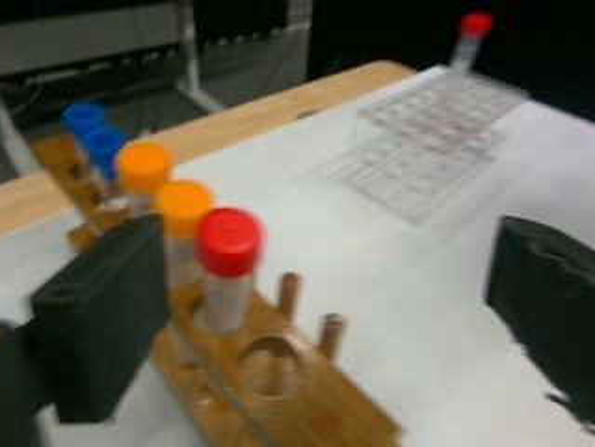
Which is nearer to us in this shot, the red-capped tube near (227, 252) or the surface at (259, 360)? red-capped tube near (227, 252)
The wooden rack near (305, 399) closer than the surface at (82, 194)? Yes.
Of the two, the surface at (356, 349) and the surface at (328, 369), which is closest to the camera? surface at (328, 369)
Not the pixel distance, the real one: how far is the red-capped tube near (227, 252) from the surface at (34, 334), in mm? 62
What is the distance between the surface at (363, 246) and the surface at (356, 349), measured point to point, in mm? 91
